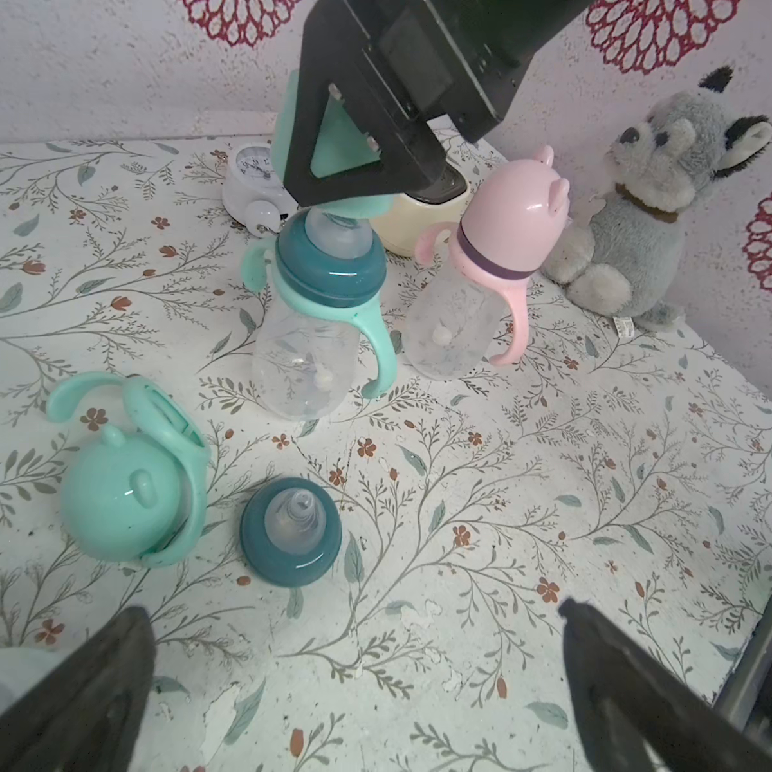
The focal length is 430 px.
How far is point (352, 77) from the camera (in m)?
0.152
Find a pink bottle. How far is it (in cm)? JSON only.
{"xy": [509, 229], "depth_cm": 29.3}
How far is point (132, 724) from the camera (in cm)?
8.8
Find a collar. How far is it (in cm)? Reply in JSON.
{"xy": [654, 213], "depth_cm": 48.2}
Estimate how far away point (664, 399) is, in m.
0.492
